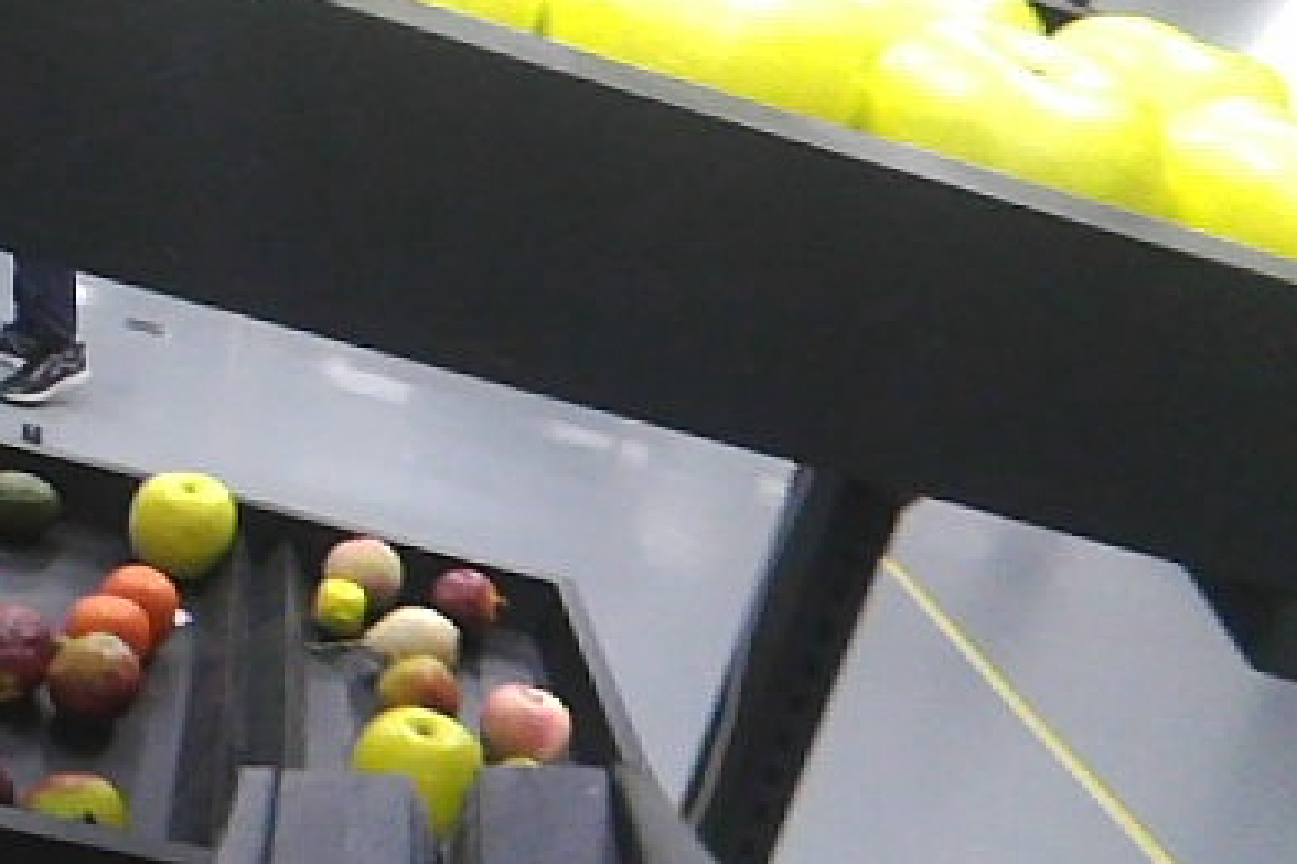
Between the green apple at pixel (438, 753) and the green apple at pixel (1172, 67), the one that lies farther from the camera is the green apple at pixel (438, 753).
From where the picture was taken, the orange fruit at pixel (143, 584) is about 147.7 centimeters away.
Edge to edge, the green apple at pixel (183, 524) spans 10.7 centimeters.
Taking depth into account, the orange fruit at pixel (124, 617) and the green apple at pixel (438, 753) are 31.3 centimeters apart.
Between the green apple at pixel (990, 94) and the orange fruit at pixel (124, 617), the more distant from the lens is the orange fruit.
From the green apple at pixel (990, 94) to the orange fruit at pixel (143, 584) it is 107.4 centimeters.
